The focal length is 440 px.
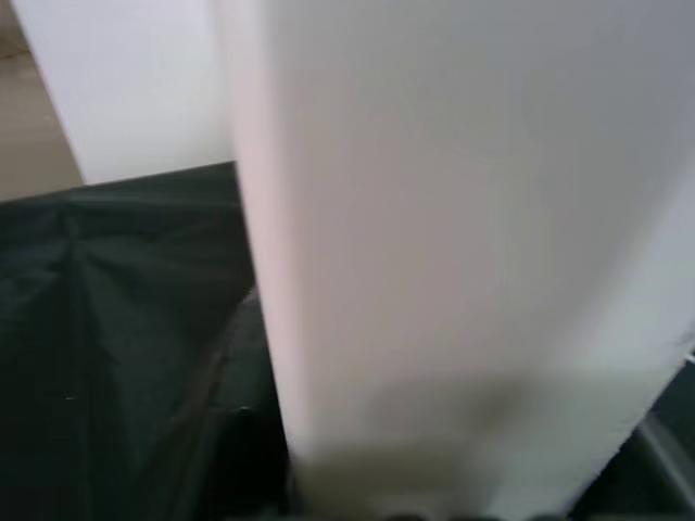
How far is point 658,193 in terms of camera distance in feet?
0.146

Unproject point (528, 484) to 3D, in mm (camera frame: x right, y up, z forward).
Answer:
(24, -30, 60)

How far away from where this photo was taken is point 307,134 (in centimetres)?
4.1

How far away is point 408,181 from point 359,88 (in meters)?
0.010

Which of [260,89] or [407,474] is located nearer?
[260,89]

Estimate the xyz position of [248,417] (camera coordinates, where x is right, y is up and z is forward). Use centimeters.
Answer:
(-1.3, -2.0, 5.7)

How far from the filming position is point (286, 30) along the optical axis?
0.036 m

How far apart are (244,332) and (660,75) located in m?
0.058

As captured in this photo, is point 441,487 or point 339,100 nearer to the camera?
point 339,100

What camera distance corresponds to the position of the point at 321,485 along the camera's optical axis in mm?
61

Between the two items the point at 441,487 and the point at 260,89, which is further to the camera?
the point at 441,487

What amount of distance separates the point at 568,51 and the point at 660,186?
0.69 inches

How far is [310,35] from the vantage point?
0.037m

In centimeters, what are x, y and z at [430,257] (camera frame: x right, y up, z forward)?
(0.8, 0.1, 4.8)

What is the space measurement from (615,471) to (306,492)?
0.139ft

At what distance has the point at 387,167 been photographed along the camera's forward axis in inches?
1.69

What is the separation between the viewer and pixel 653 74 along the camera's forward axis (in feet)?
0.126

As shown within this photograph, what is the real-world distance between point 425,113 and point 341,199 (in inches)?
0.45

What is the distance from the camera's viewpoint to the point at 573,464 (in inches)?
2.29

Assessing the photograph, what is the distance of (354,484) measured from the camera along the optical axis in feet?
0.197
